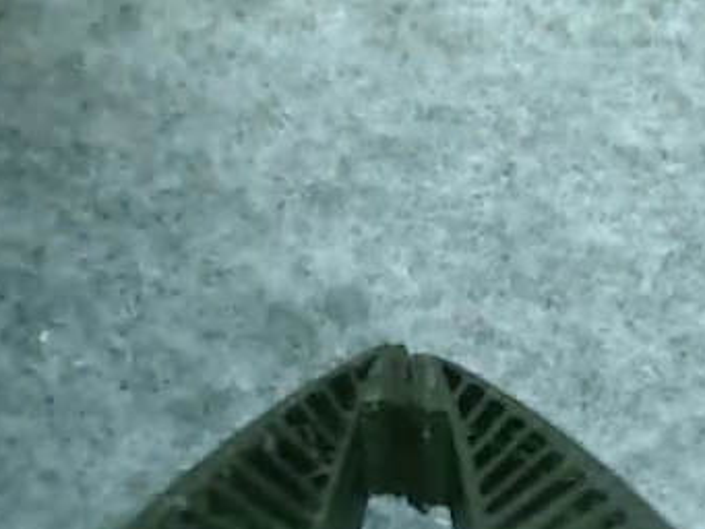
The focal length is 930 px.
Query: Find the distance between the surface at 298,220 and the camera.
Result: 5.8 in
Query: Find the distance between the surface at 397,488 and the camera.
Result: 4.7 in
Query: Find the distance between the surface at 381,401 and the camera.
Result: 4.5 in
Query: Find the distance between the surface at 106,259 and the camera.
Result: 5.8 in
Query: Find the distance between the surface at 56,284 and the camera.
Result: 5.8 in
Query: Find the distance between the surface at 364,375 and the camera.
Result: 4.7 in
